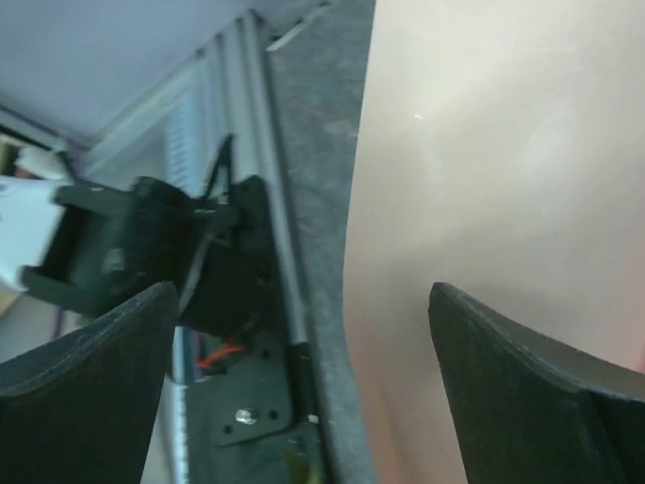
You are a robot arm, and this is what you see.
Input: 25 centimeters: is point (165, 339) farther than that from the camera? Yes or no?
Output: no
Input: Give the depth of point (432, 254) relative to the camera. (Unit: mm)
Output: approximately 158 millimeters
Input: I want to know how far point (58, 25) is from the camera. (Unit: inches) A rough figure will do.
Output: approximately 19 inches
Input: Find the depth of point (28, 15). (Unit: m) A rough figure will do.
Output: approximately 0.46 meters
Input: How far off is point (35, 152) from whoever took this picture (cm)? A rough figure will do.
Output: approximately 55 centimeters
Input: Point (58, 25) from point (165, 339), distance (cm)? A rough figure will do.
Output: approximately 48 centimeters
